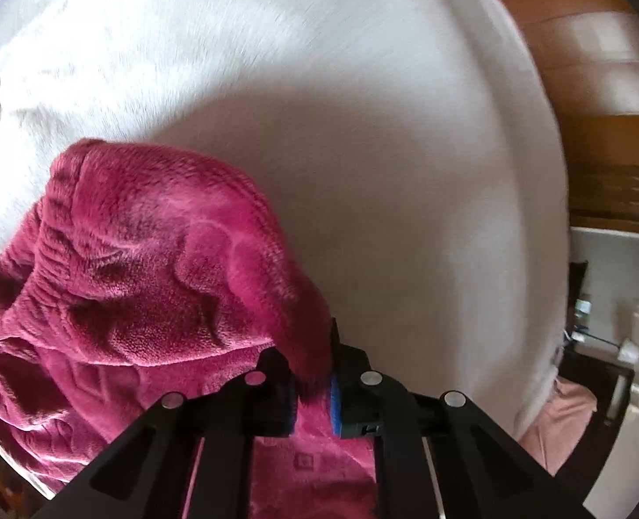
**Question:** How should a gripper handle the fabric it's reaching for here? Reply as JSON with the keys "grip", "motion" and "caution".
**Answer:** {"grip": "pinch a fold of the plush fabric firmly between both jaws", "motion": "lift slowly so the cloth can hang free", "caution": "avoid catching the white material underneath"}

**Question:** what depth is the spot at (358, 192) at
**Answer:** 14.8 cm

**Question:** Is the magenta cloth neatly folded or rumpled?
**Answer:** Rumpled and bunched up

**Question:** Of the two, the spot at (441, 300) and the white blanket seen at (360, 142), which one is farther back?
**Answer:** the spot at (441, 300)

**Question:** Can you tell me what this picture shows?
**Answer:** A black two-jawed gripper is closing on a fold of plush magenta fabric that lies on a soft white surface, with a wooden floor or panel and a few household items at the right edge.

